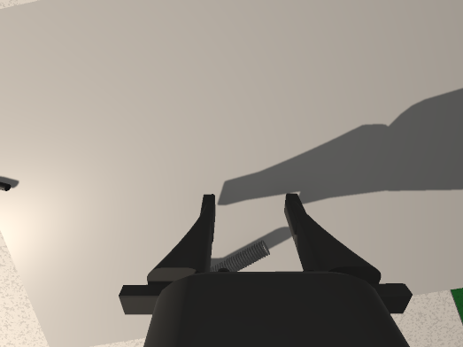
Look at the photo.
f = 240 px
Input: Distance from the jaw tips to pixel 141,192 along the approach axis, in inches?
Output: 0.3
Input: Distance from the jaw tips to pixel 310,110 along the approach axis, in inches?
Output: 1.0
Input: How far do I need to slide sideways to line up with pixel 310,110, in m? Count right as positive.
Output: 0.041
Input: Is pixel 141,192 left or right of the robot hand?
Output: left
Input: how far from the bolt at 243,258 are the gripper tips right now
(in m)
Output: 0.041
